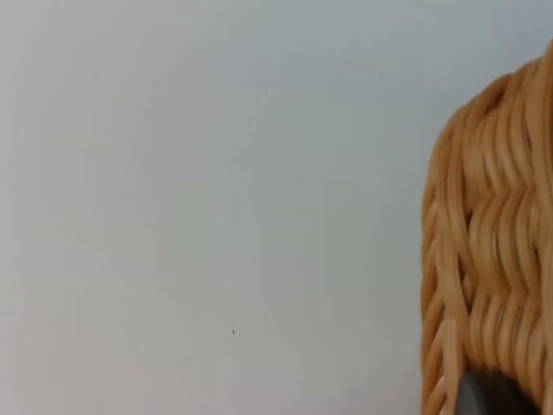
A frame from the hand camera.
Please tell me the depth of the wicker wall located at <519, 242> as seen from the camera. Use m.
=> 0.122 m
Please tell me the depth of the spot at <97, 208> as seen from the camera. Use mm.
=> 204 mm
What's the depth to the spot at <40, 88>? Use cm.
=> 20.4 cm
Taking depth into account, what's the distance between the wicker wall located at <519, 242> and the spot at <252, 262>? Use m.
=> 0.112 m
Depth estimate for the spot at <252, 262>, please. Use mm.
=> 219 mm
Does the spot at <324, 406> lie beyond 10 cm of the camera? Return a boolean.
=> True
